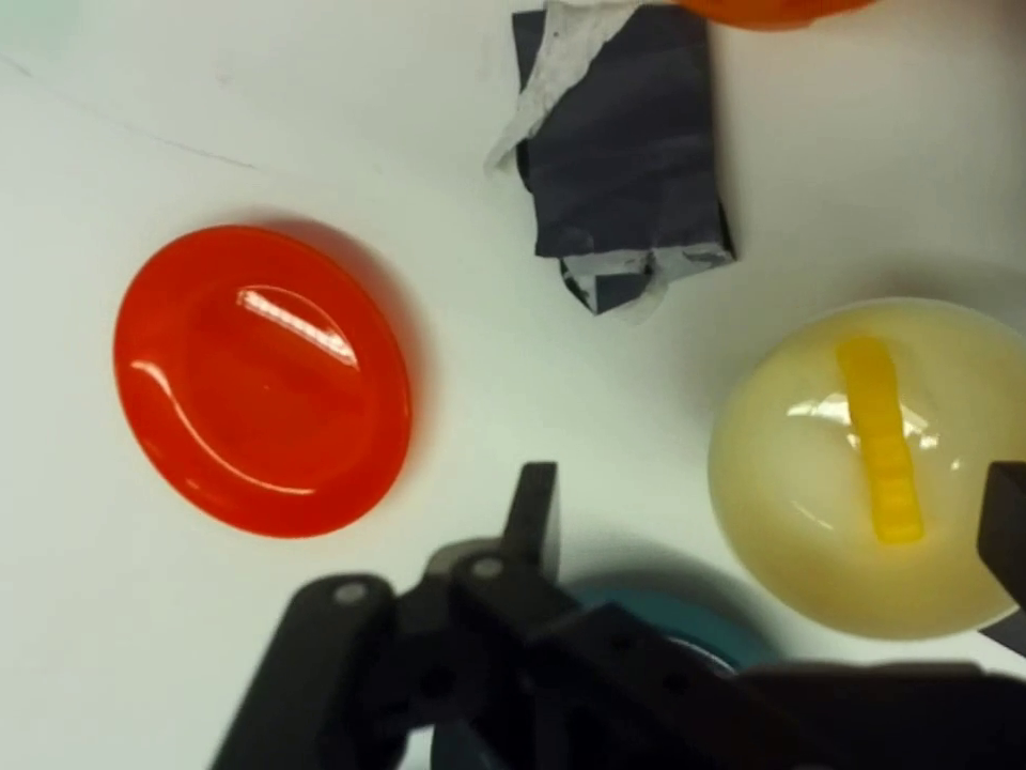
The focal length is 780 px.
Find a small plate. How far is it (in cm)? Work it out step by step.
Pixel: (782, 535)
Edge pixels: (795, 611), (999, 322)
Span in the image = √((999 − 795)² + (611 − 322)²) = 354 px
Physical span ≈ 8.1 cm
Depth = focal length × physical span / span in the image = 780 × 8.1 / 354 = 17.8 cm
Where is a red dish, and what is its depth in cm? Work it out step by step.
Pixel: (263, 380)
Edge pixels: (145, 263), (381, 499)
Span in the image = √((381 − 145)² + (499 − 263)²) = 334 px
Physical span ≈ 9.7 cm
Depth = focal length × physical span / span in the image = 780 × 9.7 / 334 = 22.7 cm
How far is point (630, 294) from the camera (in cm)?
20.8
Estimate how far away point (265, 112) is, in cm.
22.2
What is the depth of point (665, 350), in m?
0.218
